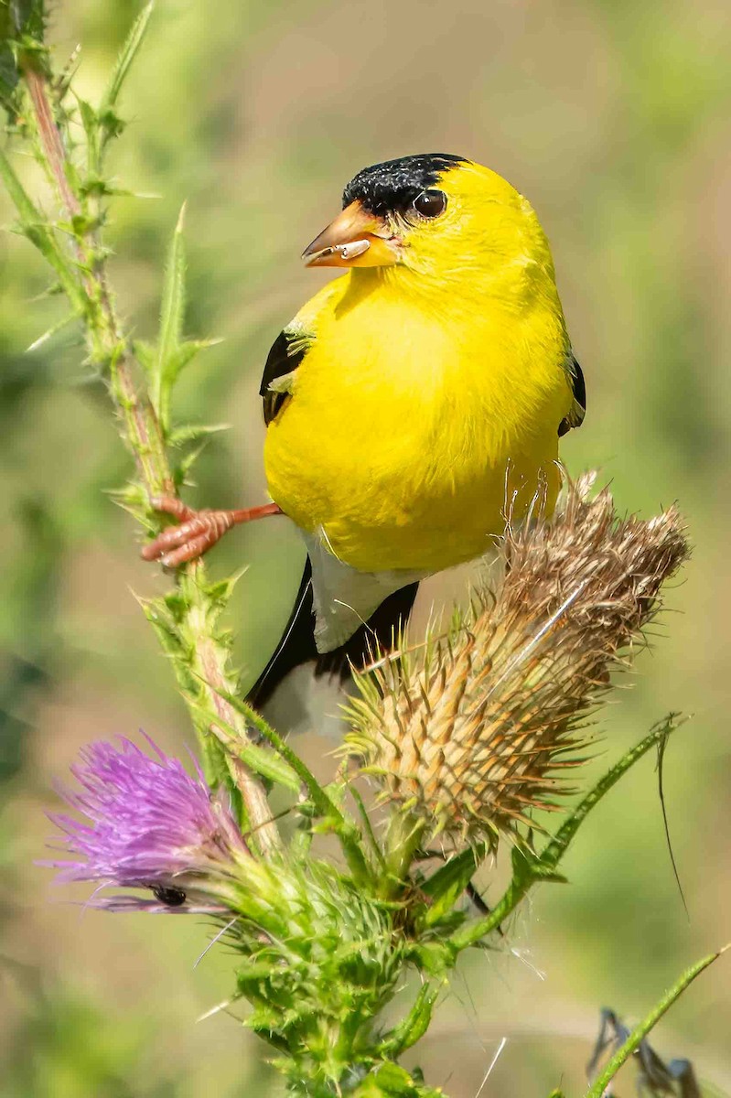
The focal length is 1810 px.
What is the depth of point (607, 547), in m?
0.273
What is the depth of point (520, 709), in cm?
27.1
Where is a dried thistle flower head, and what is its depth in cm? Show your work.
Location: (515, 671)
Endpoints: (403, 806), (670, 510)
Apparent size = √((670 − 403)² + (806 − 510)²) = 399 px
Actual size ≈ 6.0 cm
Depth = focal length × actual size / apparent size = 1810 × 6.0 / 399 = 27.2 cm
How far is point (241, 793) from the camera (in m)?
0.264
